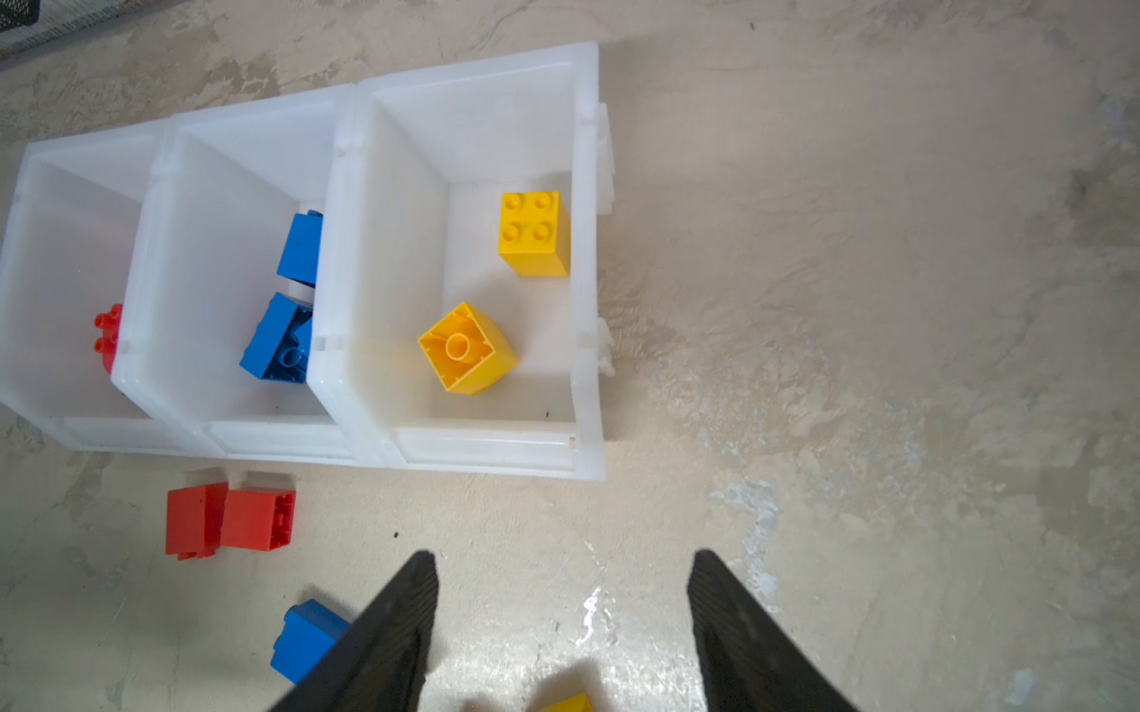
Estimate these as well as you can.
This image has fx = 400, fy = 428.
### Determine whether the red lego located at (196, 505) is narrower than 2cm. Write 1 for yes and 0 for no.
0

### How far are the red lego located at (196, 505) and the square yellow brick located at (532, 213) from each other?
Approximately 28.1cm

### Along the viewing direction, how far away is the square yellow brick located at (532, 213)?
Approximately 21.0cm

